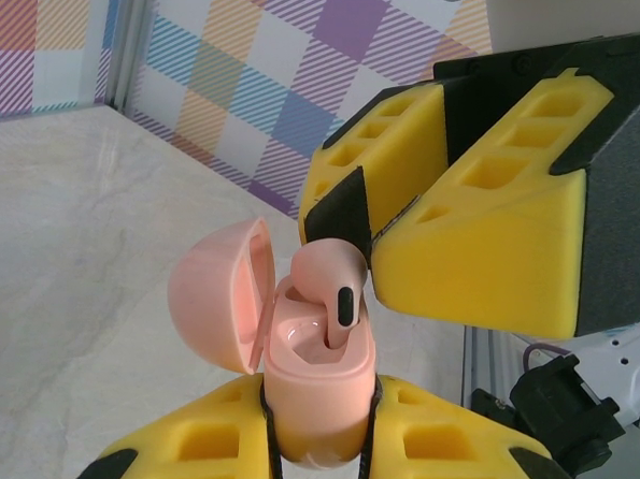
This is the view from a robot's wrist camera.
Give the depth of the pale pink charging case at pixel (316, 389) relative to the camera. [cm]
6.8
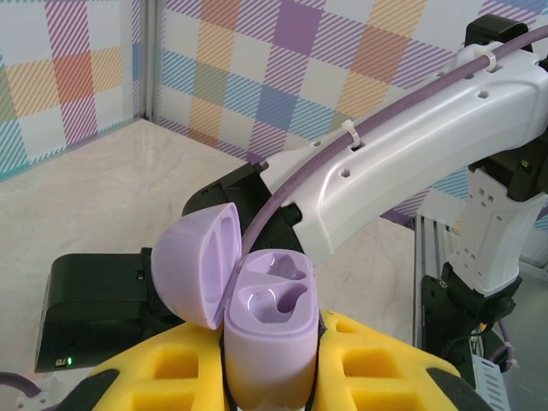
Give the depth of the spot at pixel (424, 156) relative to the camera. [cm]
19.8
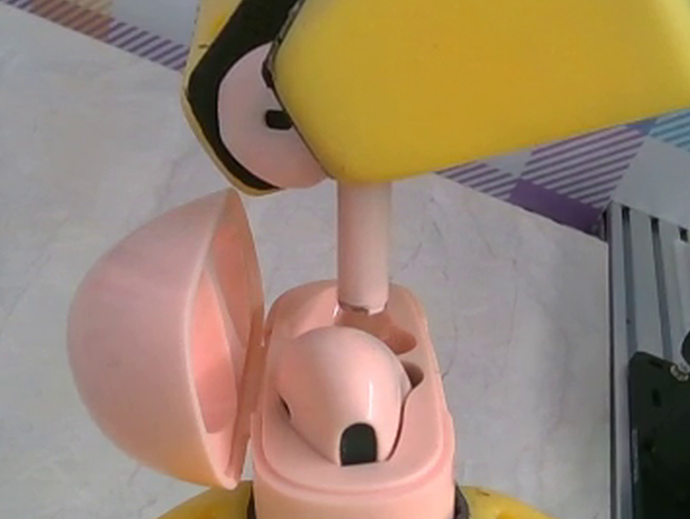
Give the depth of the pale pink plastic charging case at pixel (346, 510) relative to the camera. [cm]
7.0
